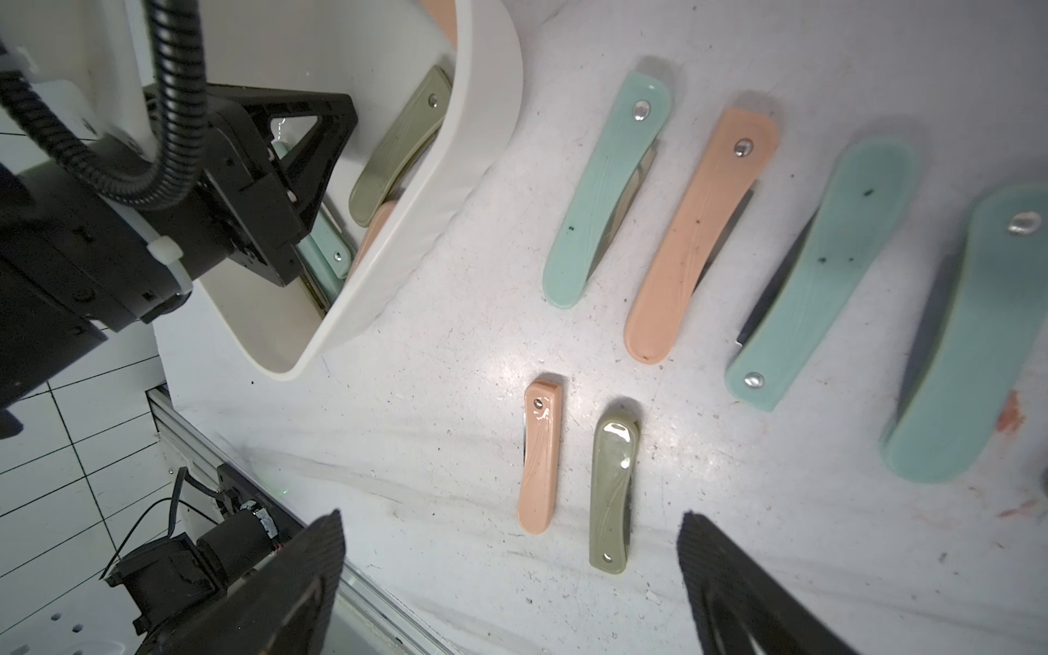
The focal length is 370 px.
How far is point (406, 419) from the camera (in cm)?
28.2
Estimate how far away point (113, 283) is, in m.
0.140
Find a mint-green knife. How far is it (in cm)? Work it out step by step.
Position in the image: (620, 160)
Endpoints: (580, 181), (630, 203)
Size in pixels = √((630 - 580)² + (203 - 181)²) = 55 px
Real size ≈ 2.4 cm
Depth = focal length × real size / size in pixels = 370 × 2.4 / 55 = 16.1 cm
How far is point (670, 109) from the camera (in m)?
0.143
